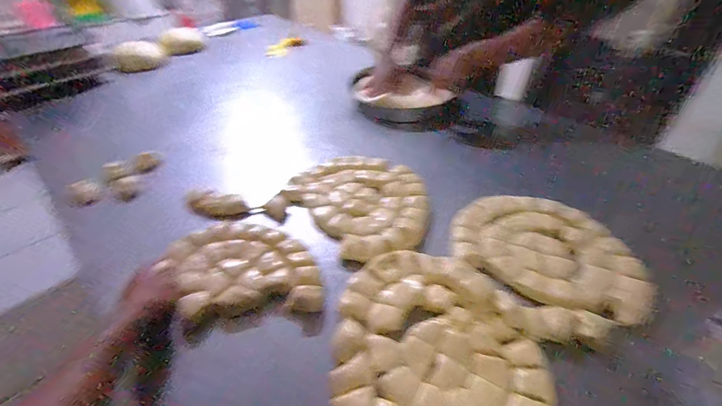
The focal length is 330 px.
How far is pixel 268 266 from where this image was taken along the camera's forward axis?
53.2 cm

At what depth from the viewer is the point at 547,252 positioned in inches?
22.50

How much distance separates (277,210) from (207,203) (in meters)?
0.173

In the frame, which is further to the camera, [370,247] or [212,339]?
[370,247]

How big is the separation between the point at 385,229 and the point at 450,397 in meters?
0.289

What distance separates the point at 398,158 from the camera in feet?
4.094

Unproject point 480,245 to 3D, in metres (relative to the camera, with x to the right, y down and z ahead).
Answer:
(0.212, 0.075, 0.587)

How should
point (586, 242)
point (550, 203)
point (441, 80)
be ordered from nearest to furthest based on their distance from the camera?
point (586, 242)
point (550, 203)
point (441, 80)

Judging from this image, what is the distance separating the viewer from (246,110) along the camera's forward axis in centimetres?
146.7

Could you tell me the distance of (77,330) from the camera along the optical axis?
1.146ft

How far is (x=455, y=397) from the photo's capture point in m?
0.402

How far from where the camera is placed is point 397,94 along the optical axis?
3.701 ft

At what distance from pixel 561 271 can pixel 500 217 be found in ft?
0.443

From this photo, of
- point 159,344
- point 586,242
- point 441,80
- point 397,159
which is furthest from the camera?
point 397,159

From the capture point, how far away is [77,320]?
0.351m

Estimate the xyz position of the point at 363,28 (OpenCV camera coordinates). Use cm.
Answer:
(1.5, -129.8, 245.2)

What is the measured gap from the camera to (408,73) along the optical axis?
3.609ft

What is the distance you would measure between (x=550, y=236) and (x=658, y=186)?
0.457m

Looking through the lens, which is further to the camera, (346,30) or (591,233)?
(346,30)

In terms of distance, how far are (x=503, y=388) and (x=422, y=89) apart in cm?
92.7

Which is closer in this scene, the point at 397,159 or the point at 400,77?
the point at 400,77

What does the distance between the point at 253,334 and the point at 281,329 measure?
3.8cm

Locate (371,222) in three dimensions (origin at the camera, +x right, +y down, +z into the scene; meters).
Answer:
(0.021, 0.036, 0.628)
